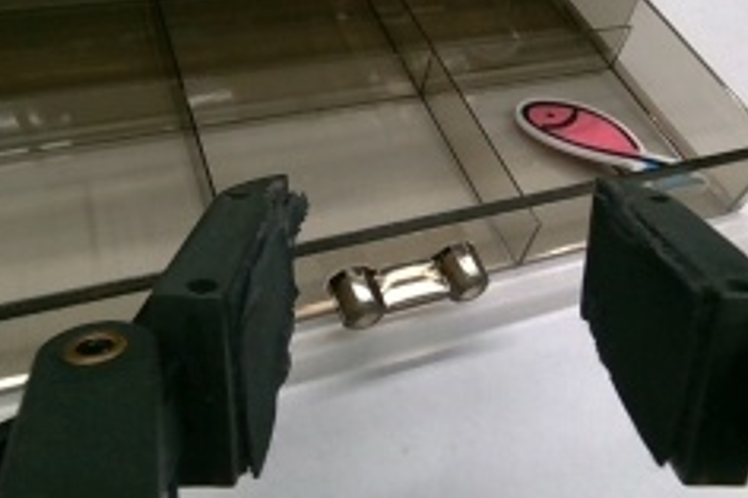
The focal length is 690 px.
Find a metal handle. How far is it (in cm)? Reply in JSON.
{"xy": [407, 283], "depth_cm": 15.1}
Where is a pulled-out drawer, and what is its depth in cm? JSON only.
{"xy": [321, 147], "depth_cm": 19.5}
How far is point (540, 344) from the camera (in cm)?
16.6
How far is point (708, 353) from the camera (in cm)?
7.6
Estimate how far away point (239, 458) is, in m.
0.079
